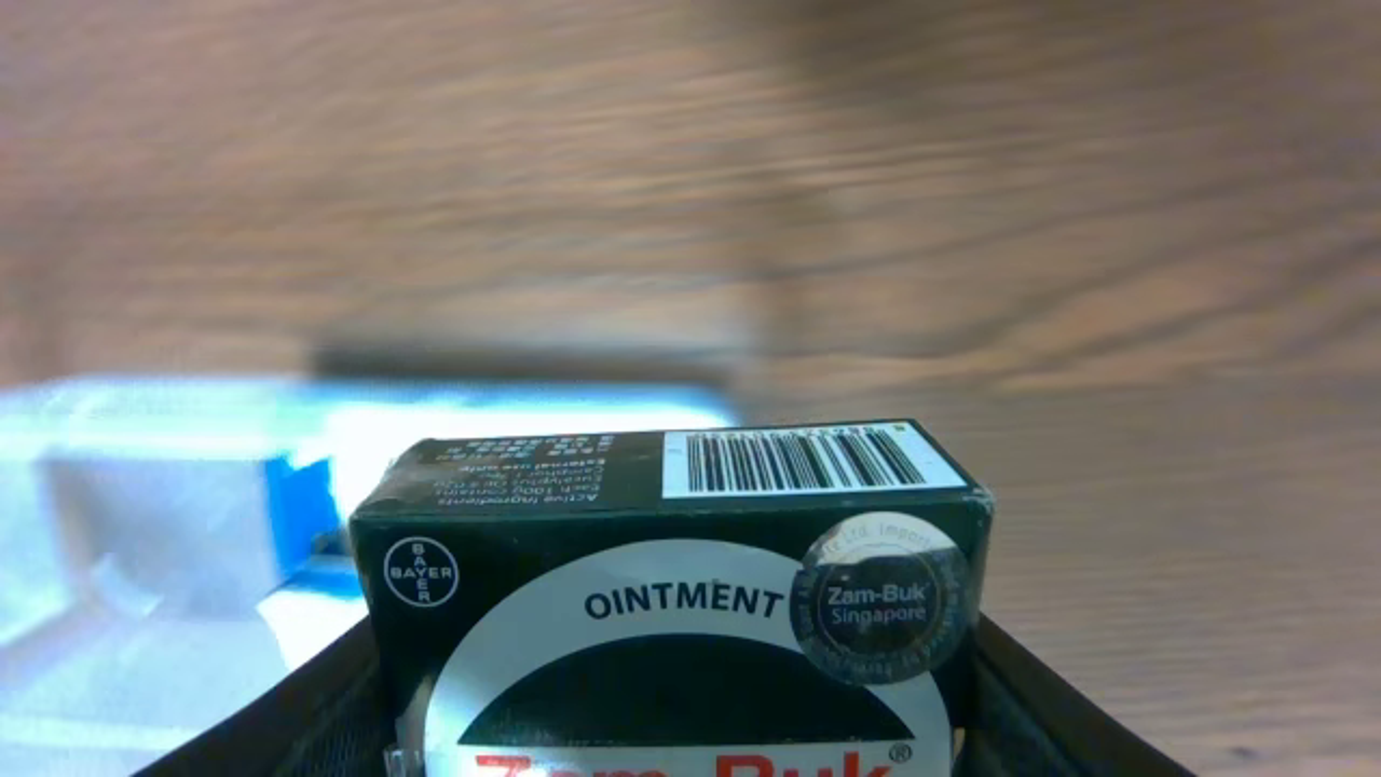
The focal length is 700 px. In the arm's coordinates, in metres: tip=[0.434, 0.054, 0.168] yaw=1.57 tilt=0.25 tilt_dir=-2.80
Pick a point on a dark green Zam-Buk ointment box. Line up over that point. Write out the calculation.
Dark green Zam-Buk ointment box: pixel (674, 603)
Going straight down, the gripper lands at: (682, 642)
Error right in the image ≈ 0.002 m
Error up in the image ≈ 0.020 m
Image right, in the arm's axes = (cos(yaw), sin(yaw)) = (cos(1.57), sin(1.57)) = (0.001, 1.000)
Image up, in the arm's axes = (-sin(yaw), cos(yaw)) = (-1.000, 0.001)
Move = error right × image right + error up × image up = 0.002 × (0.001, 1.000) + 0.020 × (-1.000, 0.001) = (-0.020, 0.002) m
New position = tip + move = (0.434, 0.054) + (-0.020, 0.002) = (0.414, 0.056) m
Length of the move = √((-0.020)² + 0.002²) = 0.02010 m
Already lined up (within 0.02 m)? 0.02010 ≥ 0.02, so no
